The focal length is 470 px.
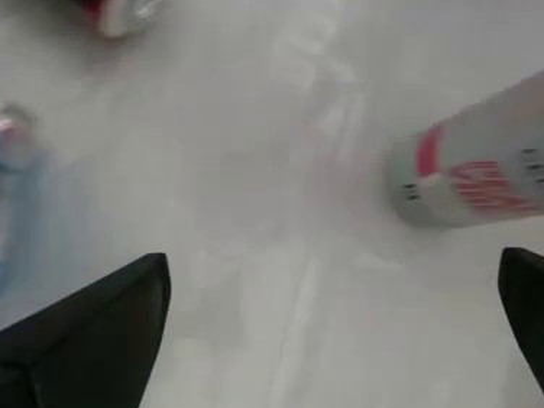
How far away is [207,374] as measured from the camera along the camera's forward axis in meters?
0.218

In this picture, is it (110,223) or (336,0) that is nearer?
(110,223)

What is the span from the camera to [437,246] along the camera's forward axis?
268 millimetres

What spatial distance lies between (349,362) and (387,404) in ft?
0.100

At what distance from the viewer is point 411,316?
25.6 centimetres

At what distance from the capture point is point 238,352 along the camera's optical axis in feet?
0.736

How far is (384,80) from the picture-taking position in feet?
0.906

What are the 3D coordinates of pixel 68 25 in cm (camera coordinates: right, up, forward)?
(-9.7, 8.5, 22.6)

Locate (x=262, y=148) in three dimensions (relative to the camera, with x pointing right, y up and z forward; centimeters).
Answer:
(-0.5, 2.9, 24.6)

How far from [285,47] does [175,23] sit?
2.36 inches

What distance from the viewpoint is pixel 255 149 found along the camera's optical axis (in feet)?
0.801

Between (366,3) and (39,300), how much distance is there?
0.239 metres

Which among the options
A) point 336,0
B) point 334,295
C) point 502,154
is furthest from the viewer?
point 336,0

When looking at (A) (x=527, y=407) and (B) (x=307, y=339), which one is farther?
(A) (x=527, y=407)

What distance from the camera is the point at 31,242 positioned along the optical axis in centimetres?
20.6

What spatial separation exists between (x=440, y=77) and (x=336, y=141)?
0.088 m

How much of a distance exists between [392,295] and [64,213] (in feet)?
0.558

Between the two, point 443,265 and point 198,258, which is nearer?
point 198,258

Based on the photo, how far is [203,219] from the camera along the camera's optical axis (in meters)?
0.230

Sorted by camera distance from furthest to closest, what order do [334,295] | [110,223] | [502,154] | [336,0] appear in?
1. [336,0]
2. [334,295]
3. [110,223]
4. [502,154]

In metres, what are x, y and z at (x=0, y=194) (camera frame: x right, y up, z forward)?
(-0.096, 0.003, 0.168)

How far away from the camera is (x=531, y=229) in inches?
11.47

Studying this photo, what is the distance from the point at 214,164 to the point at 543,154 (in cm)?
14.5
